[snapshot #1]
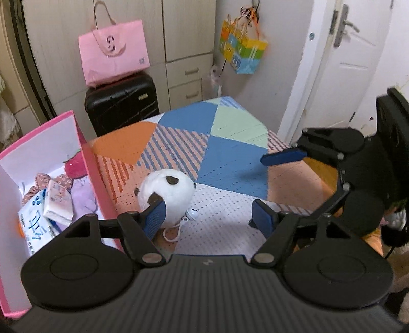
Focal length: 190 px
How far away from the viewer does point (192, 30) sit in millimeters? 948mm from the camera.
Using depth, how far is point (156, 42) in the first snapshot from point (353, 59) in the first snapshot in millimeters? The distance is about 1104mm.
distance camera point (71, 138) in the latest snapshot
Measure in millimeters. I'd estimate 289mm.
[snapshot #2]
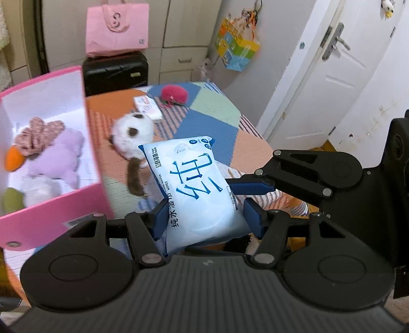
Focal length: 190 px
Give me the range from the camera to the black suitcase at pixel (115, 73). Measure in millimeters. That's 762mm.
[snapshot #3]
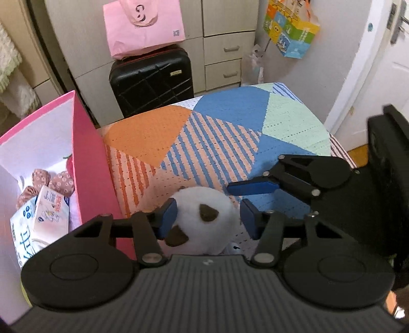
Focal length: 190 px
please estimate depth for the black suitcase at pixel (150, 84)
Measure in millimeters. The depth is 728mm.
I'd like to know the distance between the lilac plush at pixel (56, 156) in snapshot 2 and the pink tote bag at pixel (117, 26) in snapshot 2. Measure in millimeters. Straight line: 783mm.
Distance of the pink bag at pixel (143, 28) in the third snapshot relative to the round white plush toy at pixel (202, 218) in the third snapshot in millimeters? Looks like 763mm.
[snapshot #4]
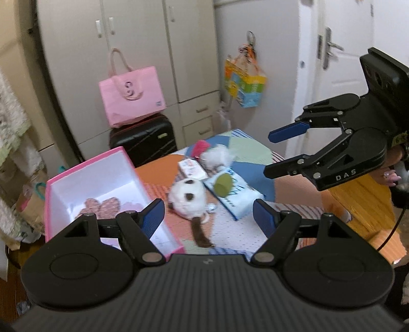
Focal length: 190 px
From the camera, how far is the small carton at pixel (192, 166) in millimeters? 465mm or so.
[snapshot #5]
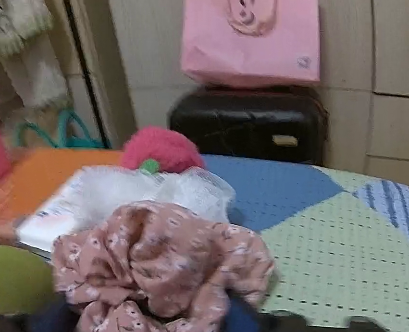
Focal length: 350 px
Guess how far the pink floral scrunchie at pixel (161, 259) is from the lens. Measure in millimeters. I'd say 125mm.
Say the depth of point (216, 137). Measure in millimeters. Its depth is about 802mm.
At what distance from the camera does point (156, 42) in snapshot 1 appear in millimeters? It's 888mm away.
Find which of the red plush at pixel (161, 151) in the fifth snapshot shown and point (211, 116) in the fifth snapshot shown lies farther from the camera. That's point (211, 116) in the fifth snapshot shown.
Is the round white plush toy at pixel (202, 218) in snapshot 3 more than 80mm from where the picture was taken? Yes.
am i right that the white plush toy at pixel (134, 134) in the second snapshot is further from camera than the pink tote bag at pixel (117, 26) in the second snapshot No.
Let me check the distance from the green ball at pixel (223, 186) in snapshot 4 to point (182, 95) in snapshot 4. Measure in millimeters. Close to 971mm.
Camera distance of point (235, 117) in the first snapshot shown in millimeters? Depth: 440mm.
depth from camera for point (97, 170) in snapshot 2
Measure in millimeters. Its depth is about 178mm.
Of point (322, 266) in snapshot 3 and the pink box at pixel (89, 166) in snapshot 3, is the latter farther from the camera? Yes.
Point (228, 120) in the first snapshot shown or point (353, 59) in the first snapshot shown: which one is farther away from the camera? Point (353, 59) in the first snapshot shown is more distant.
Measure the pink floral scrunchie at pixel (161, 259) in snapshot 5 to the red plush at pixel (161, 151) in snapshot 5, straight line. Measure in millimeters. Best guess: 104mm.
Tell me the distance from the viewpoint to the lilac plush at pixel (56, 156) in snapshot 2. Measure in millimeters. About 241mm.
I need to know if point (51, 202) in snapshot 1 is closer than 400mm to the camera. Yes.
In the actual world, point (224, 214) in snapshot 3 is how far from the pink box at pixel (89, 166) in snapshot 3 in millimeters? About 140mm apart.
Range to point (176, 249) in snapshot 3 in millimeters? I'd estimate 141mm.
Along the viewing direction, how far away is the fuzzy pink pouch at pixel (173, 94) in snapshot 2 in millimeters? Around 408mm.
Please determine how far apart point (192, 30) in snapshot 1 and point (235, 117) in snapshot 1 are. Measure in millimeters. Looks like 844mm.
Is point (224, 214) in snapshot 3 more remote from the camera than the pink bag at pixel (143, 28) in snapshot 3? No.
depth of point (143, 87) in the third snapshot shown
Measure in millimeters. Roughly 721mm from the viewpoint.
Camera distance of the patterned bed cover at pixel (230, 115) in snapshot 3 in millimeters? Somewhere near 309mm.
